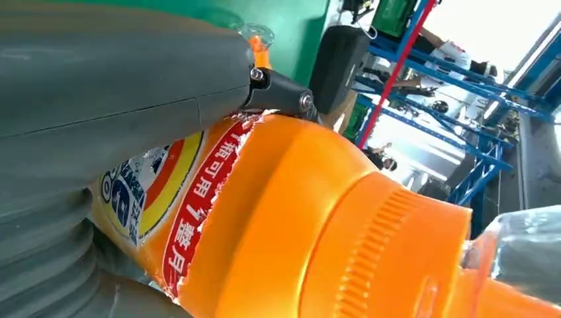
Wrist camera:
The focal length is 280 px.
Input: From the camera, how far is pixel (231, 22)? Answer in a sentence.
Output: Pixel (231, 22) has a depth from the camera of 43.9 cm.
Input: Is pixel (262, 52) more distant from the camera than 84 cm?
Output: no
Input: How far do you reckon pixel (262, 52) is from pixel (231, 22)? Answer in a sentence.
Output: The real-world distance between pixel (262, 52) and pixel (231, 22) is approximately 6.5 cm.
